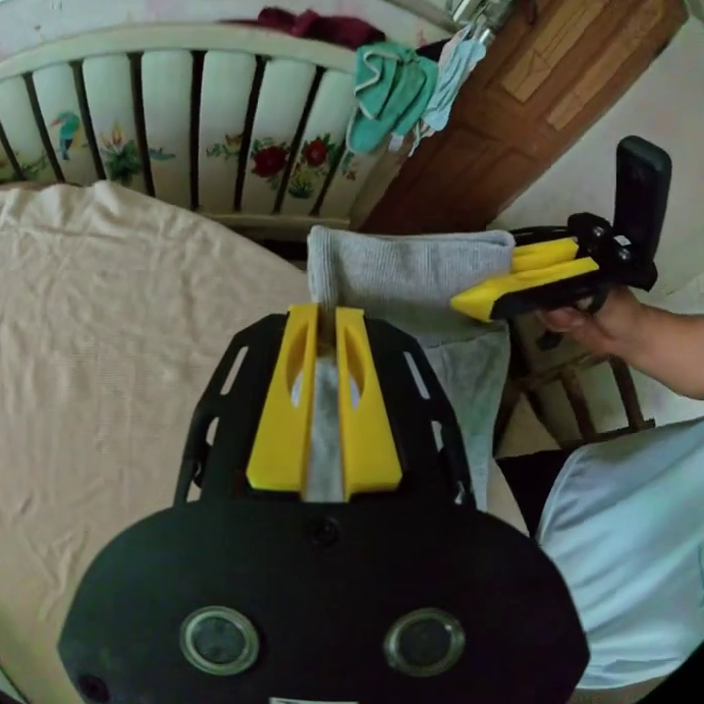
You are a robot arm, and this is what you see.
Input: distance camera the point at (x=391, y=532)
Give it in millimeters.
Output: 52 millimeters.
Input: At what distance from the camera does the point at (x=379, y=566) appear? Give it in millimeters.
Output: 47 millimeters.
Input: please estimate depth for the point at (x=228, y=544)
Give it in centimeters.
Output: 4.6 centimeters.
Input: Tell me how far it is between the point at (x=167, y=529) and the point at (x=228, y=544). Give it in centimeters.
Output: 1.4 centimeters.
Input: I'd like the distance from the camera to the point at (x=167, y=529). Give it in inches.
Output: 1.8 inches.
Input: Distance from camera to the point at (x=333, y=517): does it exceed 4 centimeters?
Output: Yep.
